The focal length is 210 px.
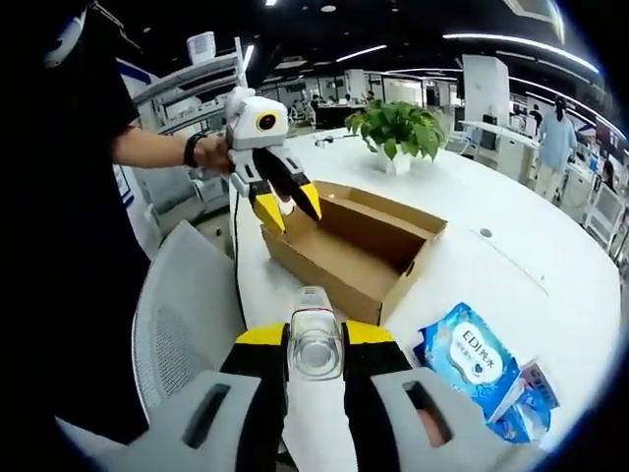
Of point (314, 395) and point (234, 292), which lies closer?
point (314, 395)

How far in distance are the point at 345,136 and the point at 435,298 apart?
54.88 inches

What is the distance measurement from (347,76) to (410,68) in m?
1.903

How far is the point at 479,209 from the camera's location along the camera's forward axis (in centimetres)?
48.7

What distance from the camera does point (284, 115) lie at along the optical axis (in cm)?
23.1

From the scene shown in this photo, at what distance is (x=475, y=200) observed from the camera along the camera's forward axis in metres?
0.531

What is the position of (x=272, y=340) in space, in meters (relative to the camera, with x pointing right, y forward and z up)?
(-0.020, 0.086, -0.050)

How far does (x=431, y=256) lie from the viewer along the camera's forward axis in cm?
39.2

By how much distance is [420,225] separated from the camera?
1.485ft

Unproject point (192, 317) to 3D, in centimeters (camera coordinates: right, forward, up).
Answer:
(-20.3, 27.8, -13.9)

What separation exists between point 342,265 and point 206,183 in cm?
241.3

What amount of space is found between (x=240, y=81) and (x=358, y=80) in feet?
14.544

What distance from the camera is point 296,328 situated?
0.331 feet

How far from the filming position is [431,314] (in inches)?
11.38

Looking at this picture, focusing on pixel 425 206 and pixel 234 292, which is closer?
pixel 234 292

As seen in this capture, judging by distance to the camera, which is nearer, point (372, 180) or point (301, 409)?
point (301, 409)

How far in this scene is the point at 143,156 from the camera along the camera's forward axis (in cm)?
26.6

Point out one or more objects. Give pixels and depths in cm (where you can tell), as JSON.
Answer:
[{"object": "clear plastic bottle", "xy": [315, 339]}, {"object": "blue wipes pack", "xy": [470, 356], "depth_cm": 17.9}, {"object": "white table", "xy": [511, 265]}, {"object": "shoe box", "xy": [359, 251], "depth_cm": 43.8}]
